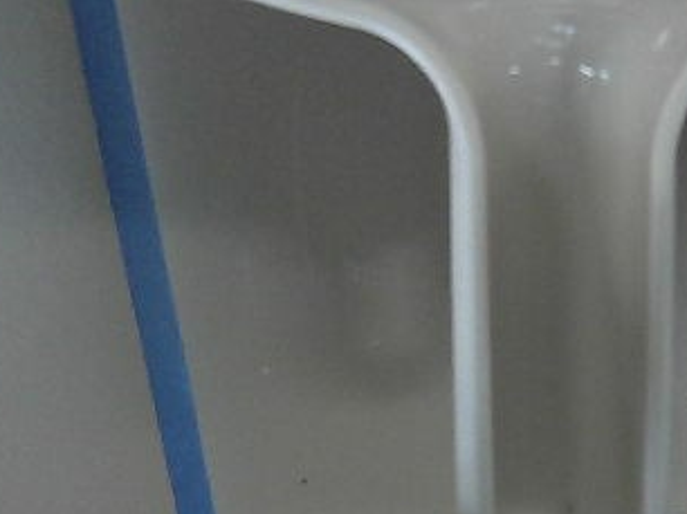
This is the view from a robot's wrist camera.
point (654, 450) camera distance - 5.5 inches
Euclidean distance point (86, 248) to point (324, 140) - 2.5 inches
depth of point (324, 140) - 9.6 inches
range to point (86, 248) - 10.2 inches
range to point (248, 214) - 9.9 inches
